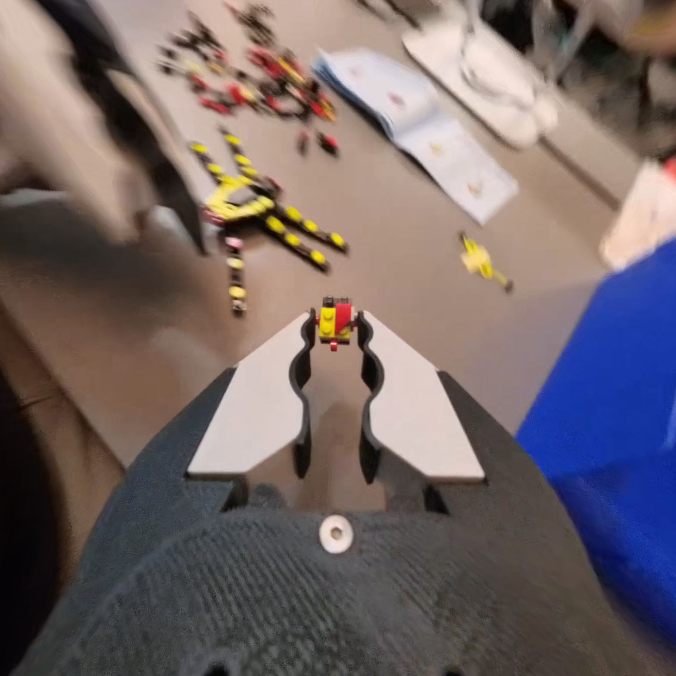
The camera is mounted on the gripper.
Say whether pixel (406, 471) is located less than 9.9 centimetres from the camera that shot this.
yes
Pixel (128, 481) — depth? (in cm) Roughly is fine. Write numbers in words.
six centimetres
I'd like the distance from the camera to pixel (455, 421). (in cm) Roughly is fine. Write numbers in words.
eight centimetres
